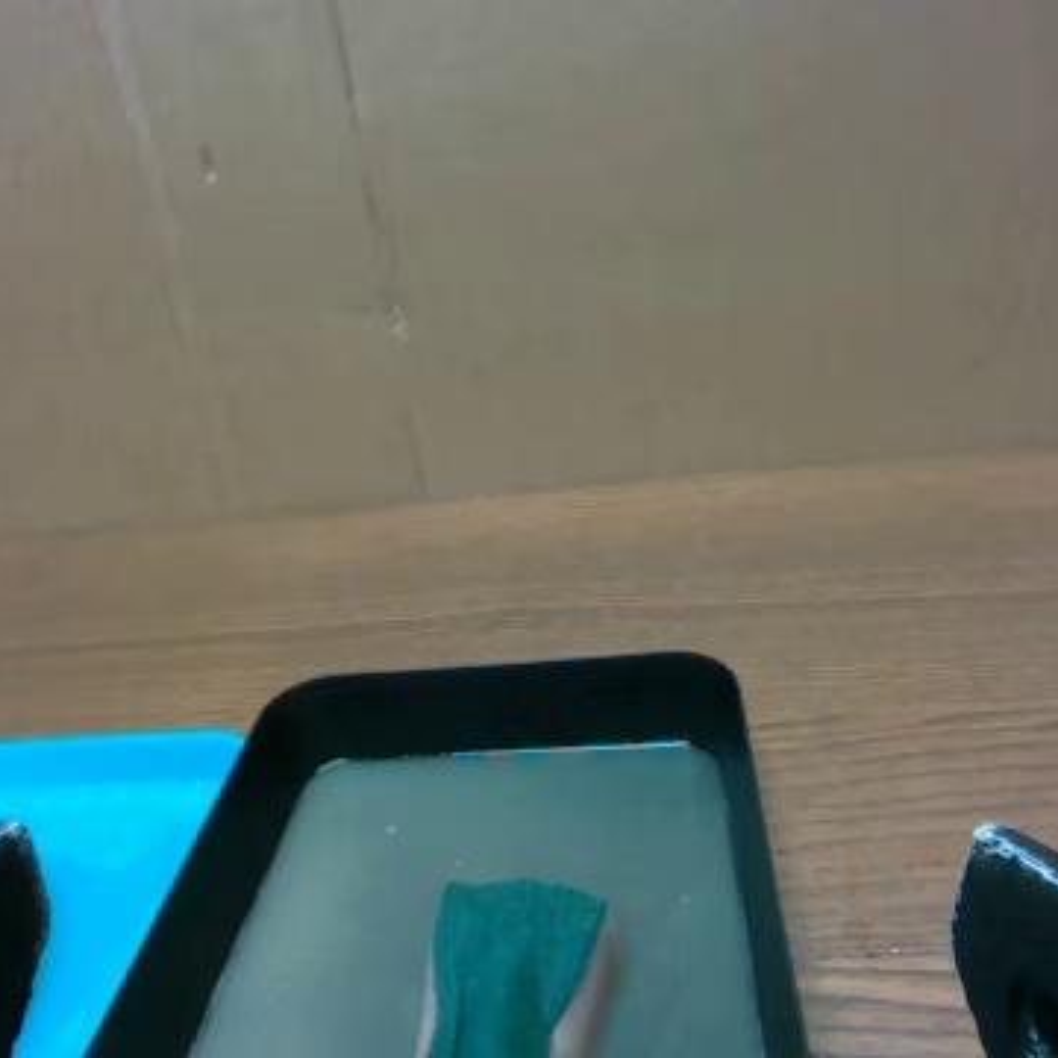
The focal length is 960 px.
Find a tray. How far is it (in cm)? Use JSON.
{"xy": [107, 794], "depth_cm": 41.3}
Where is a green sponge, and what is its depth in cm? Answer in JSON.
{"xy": [518, 941], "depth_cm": 27.6}
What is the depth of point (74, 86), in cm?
57.3
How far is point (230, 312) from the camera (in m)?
0.620
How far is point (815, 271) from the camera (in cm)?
56.4
